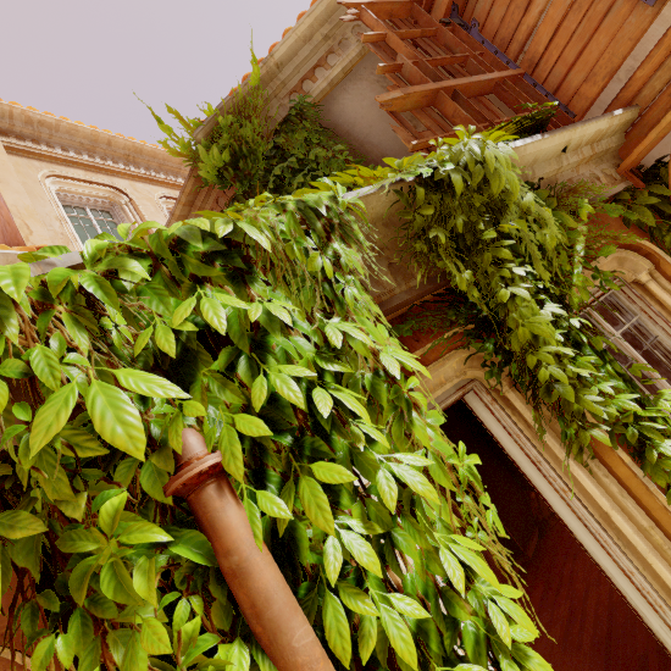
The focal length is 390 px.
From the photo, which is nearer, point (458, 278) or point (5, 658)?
point (5, 658)

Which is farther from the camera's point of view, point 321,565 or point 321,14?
point 321,14

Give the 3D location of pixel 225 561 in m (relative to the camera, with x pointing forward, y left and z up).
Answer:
(1.28, 0.36, -0.74)

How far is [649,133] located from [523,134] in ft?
4.78

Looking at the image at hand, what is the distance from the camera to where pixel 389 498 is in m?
1.50

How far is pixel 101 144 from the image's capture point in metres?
8.95

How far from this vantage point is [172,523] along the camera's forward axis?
1344mm

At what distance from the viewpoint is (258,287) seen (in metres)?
1.82

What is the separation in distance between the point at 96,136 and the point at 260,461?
32.6 feet

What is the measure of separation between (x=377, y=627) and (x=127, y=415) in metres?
1.18

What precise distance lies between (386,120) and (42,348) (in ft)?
17.2

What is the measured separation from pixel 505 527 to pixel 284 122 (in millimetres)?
8441

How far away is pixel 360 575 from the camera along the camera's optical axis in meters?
1.47

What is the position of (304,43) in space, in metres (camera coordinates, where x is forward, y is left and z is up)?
(5.48, 0.41, 4.01)

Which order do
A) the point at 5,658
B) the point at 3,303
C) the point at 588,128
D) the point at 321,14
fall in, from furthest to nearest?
the point at 321,14, the point at 588,128, the point at 5,658, the point at 3,303

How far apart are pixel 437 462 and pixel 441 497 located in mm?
148

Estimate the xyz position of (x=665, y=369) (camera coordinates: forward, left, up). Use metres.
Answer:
(7.60, -6.72, -0.69)

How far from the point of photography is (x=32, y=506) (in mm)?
1319

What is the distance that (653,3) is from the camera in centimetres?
343

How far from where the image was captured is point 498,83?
168 inches

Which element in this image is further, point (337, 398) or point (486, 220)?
point (486, 220)

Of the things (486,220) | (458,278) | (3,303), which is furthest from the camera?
(486,220)

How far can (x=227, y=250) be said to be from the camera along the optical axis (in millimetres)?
1867
